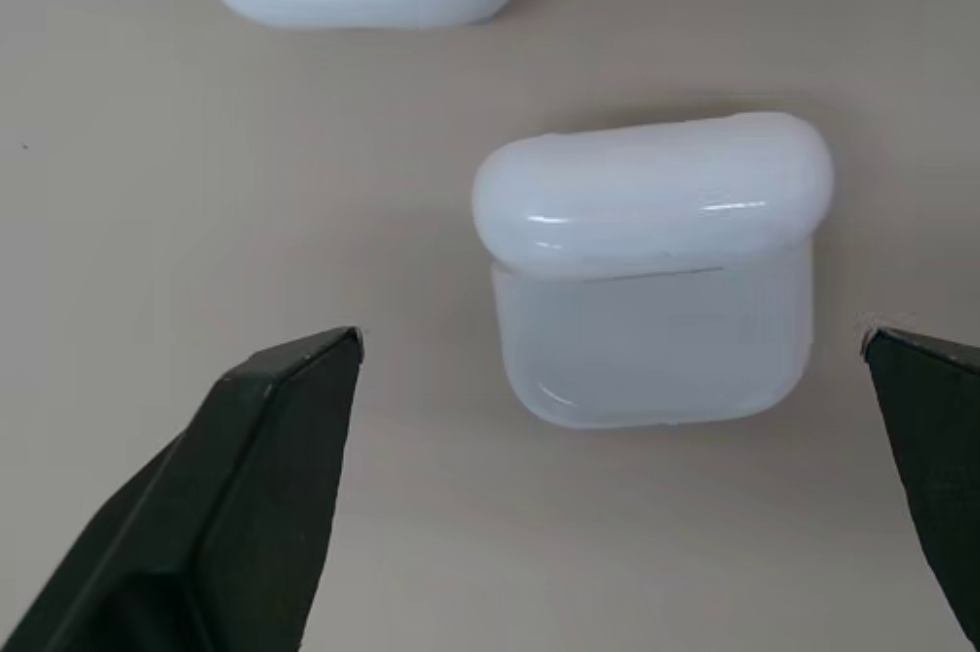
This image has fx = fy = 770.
Hey, how wide's the white case?
1. 1.2 inches
2. 2.0 inches
Answer:
2. 2.0 inches
Find the depth of the white case.
1. 6.7 inches
2. 15.9 inches
3. 4.4 inches
4. 10.3 inches
Answer:
3. 4.4 inches
